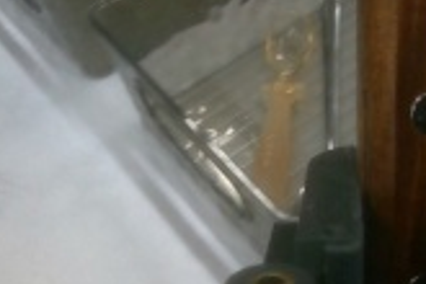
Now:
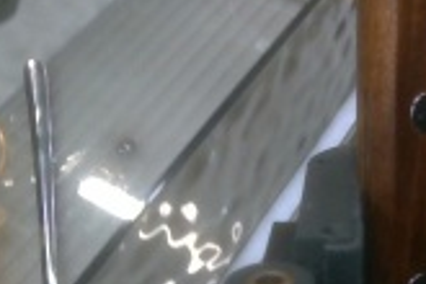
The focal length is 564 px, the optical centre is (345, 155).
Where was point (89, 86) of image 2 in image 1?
hidden
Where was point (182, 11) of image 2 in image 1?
out of view
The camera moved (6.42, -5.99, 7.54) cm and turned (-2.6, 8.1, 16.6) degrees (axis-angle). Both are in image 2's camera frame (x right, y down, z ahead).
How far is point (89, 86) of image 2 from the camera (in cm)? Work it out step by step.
Same point in image 1: hidden, so can't triangulate
Depth ≈ 27.5 cm
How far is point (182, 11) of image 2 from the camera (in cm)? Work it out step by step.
Same point in image 1: out of view, so can't triangulate
Depth ≈ 30.1 cm
